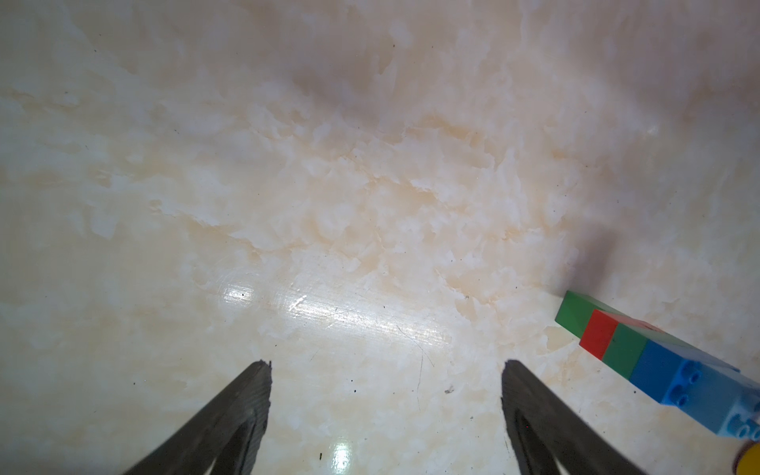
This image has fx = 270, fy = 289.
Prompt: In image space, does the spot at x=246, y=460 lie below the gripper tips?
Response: yes

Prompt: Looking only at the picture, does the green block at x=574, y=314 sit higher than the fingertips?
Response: yes

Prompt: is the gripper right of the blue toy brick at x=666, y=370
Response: no

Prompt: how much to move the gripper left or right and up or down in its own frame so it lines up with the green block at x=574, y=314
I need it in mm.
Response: 175 mm to the right, 84 mm down

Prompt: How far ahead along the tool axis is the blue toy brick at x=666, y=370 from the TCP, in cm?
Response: roughly 4.9 cm

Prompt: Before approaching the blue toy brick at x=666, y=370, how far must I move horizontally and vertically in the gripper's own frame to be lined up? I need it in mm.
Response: 180 mm to the right, 61 mm down

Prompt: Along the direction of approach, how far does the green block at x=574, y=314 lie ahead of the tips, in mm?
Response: roughly 121 mm

